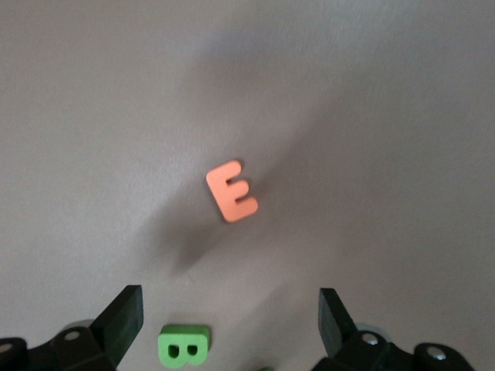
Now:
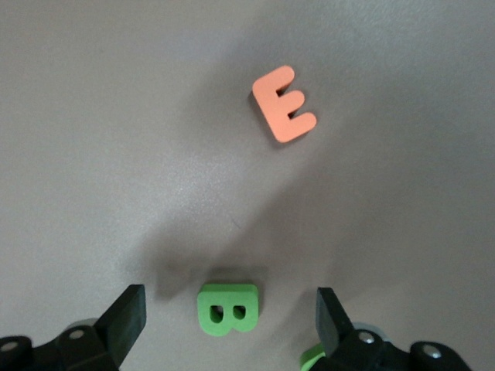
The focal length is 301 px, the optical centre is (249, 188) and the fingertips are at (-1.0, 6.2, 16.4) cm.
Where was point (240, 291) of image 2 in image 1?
[193, 333]
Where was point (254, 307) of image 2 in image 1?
[204, 346]
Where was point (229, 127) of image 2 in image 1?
[187, 211]
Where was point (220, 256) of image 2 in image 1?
[177, 305]
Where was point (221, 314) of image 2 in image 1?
[178, 351]
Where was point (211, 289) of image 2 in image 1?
[170, 332]
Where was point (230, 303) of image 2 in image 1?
[184, 343]
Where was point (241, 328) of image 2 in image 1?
[193, 362]
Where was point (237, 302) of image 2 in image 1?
[191, 342]
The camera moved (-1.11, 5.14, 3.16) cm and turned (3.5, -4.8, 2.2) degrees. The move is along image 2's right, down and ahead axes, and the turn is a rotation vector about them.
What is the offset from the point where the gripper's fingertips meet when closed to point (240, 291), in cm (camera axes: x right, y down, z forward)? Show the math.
Same point in image 1: (193, 333)
Lens distortion: small
Without the rotation = (193, 333) rotated by (-3.5, 4.8, -2.2) degrees = (223, 356)
Shift in y = 356 − 291 = 65 px
Pixels from centre = 356 − 188 = 168 px
Depth = (focal length × move down − pixels from centre × move ahead) ÷ shift = (301 × 5.14 − 168 × 3.16) ÷ 65 = (1547.14 − 530.88) ÷ 65 = 1016.26 ÷ 65 = 15.6 cm
Right of the camera = (x − centre x) × depth ÷ focal length = (240 − 249) × 15.6 ÷ 301 = -0.5 cm
Down from the camera = (y − centre y) × depth ÷ focal length = (291 − 188) × 15.6 ÷ 301 = 5.3 cm
From the fingertips = (right, down, depth) − fingertips = (-0.5, 5.3, 15.6) − (-1.0, 6.2, 16.4) = (0.5, -0.9, -0.8) cm
Between the fingers? yes
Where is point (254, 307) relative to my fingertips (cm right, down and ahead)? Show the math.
Same point in image 1: (204, 346)
Lens distortion: small
Without the rotation = (204, 346) rotated by (-3.5, 4.8, -2.2) degrees = (235, 370)
Shift in y = 370 − 307 = 63 px
Pixels from centre = 370 − 188 = 182 px
Depth = (focal length × move down − pixels from centre × move ahead) ÷ shift = (301 × 5.14 − 182 × 3.16) ÷ 63 = (1547.14 − 575.12) ÷ 63 = 972.02 ÷ 63 = 15.4 cm
Right of the camera = (x − centre x) × depth ÷ focal length = (254 − 249) × 15.4 ÷ 301 = 0.3 cm
Down from the camera = (y − centre y) × depth ÷ focal length = (307 − 188) × 15.4 ÷ 301 = 6.1 cm
From the fingertips = (right, down, depth) − fingertips = (0.3, 6.1, 15.4) − (-1.0, 6.2, 16.4) = (1.3, -0.1, -1.0) cm
Between the fingers? yes
